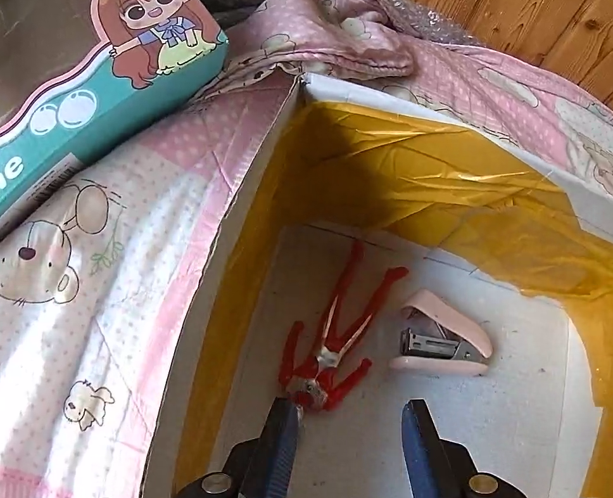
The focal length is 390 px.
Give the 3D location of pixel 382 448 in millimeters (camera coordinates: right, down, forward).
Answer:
(42, 113, 198)

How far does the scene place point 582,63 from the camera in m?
0.312

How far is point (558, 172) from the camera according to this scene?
0.139m

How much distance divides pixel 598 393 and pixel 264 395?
21.3cm

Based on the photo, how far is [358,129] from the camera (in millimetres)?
158

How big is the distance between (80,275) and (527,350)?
0.296 m

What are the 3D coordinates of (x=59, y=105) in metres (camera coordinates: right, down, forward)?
(-0.143, -0.088, 0.182)

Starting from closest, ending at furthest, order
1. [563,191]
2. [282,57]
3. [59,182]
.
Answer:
[563,191], [59,182], [282,57]

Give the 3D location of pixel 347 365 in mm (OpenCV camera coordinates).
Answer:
(23, 65, 212)

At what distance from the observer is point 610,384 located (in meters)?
0.178

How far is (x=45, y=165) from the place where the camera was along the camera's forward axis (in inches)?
7.17

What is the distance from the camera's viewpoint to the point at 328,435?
19.9 cm

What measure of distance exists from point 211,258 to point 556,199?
151 millimetres

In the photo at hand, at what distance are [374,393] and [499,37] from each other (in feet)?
1.240

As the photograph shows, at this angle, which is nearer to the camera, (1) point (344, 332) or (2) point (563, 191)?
(2) point (563, 191)

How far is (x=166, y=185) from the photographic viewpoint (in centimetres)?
24.2

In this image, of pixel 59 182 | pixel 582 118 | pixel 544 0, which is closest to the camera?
pixel 59 182

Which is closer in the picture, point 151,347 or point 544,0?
point 151,347

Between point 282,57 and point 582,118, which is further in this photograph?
point 582,118

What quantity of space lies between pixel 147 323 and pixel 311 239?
112 mm

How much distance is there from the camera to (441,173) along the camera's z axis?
168mm

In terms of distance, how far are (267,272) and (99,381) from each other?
0.404 feet

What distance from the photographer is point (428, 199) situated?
0.609ft
